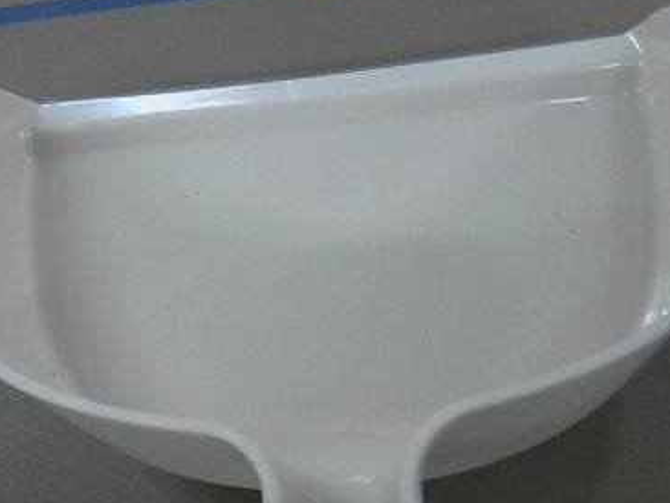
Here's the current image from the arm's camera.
sensor-to-surface at (x=132, y=461) distance: 10.6 in
sensor-to-surface at (x=200, y=436) distance: 6.4 in
sensor-to-surface at (x=442, y=302) distance: 10.7 in
sensor-to-surface at (x=260, y=313) distance: 10.7 in
sensor-to-surface at (x=145, y=374) distance: 10.4 in
sensor-to-surface at (x=61, y=26) distance: 14.3 in
the surface at (x=21, y=35) camera depth: 14.3 in
the surface at (x=442, y=302) → the surface at (x=260, y=313) length: 2.3 in
